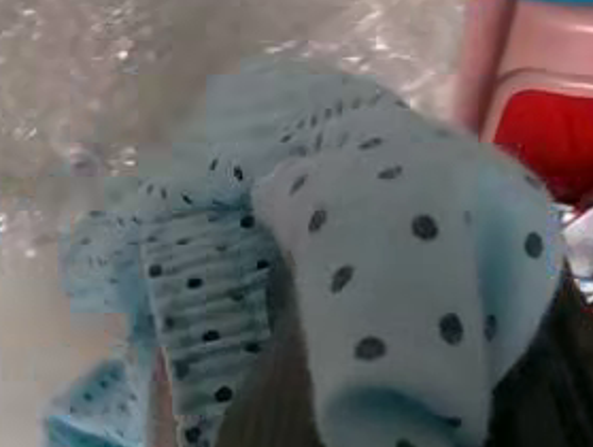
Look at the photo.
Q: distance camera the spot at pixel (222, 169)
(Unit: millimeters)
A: 114 mm
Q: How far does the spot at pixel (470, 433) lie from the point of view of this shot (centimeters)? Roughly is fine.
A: 6 cm
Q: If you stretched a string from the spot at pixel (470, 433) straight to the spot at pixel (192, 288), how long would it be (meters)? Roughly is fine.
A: 0.05 m
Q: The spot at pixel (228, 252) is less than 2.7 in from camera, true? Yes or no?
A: no
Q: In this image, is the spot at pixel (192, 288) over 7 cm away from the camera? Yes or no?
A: yes
